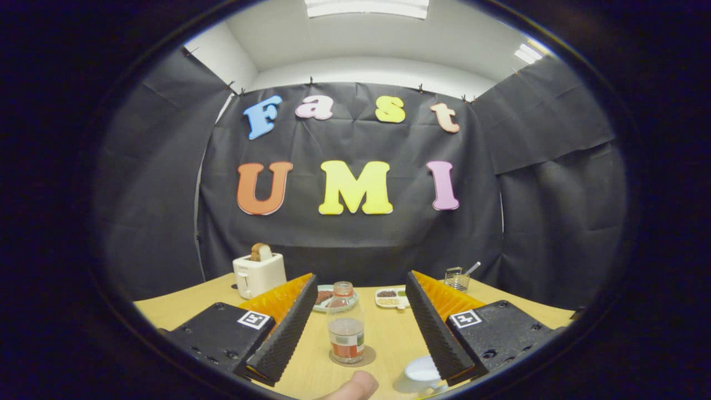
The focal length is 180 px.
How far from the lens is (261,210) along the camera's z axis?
0.78 meters

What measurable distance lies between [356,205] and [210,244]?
83.2 centimetres

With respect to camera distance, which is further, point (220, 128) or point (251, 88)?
point (251, 88)

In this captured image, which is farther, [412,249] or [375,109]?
[375,109]

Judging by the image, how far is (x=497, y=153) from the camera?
2.964 ft

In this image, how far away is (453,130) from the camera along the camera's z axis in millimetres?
974

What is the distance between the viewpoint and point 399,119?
95.7 cm

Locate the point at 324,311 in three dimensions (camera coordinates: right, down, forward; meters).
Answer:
(-0.107, 0.351, 0.440)

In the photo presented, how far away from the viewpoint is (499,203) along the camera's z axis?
892 mm

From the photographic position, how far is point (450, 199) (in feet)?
2.89

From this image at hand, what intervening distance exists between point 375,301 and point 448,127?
116.8cm

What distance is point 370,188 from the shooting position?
0.86 meters

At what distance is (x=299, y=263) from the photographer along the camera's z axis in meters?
0.74

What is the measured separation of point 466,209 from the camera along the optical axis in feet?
2.91

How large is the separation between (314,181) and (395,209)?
414mm

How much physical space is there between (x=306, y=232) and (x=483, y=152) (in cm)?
119.8

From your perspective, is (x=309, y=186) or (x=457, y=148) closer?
(x=309, y=186)

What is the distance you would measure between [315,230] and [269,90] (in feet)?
3.93

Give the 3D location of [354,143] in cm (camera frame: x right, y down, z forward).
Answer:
(-3.3, -38.4, 90.3)

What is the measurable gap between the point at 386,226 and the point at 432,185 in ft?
1.15

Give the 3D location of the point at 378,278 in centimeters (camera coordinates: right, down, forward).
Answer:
(8.0, 37.1, 77.0)
